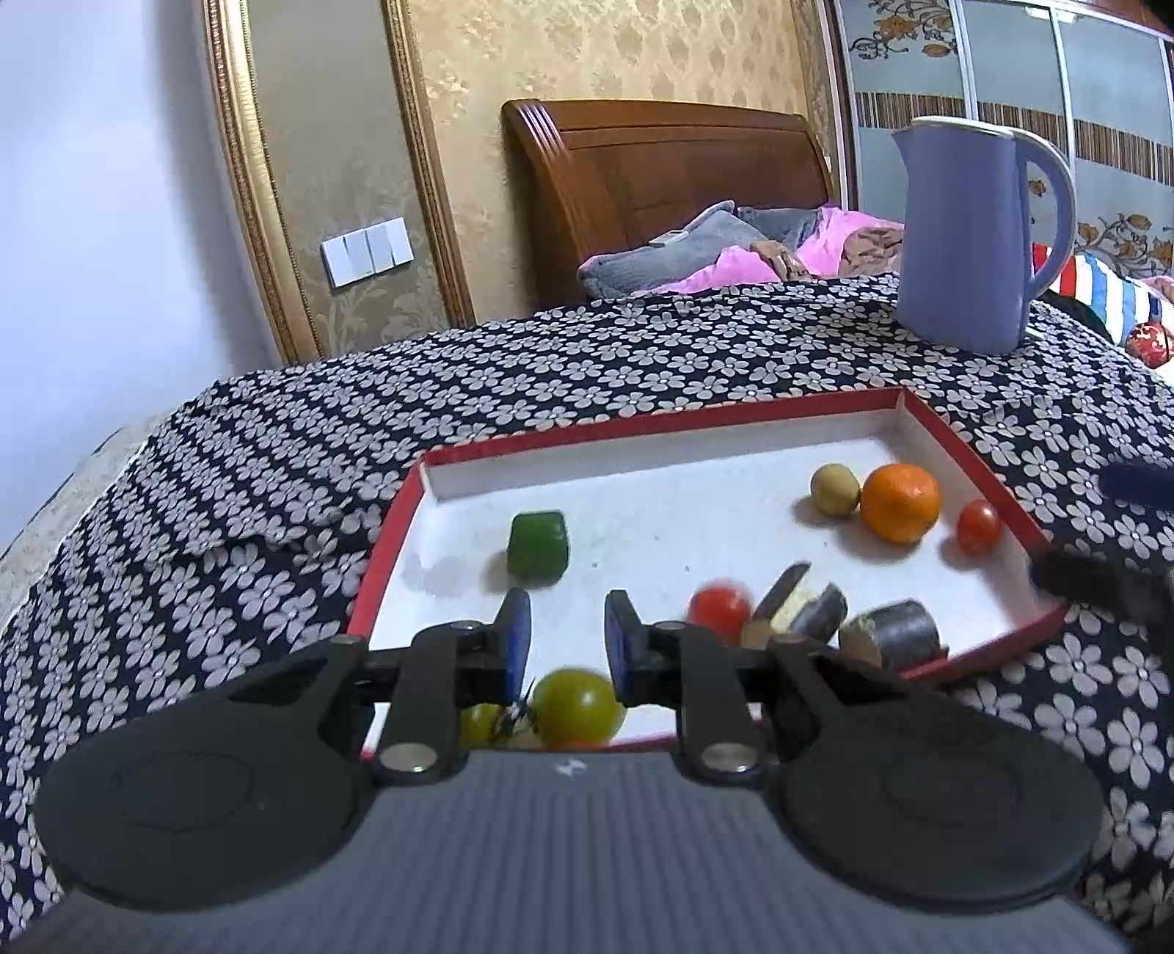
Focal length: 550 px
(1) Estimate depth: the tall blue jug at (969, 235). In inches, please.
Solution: 15.0 in.
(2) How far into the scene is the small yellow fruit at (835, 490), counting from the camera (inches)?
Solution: 10.2 in.
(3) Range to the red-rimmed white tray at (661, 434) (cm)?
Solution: 31.7 cm.
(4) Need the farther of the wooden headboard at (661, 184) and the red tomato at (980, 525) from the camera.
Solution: The wooden headboard.
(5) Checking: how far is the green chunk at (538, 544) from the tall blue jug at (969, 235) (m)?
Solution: 0.484 m.
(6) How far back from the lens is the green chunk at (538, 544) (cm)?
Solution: 25.7 cm.
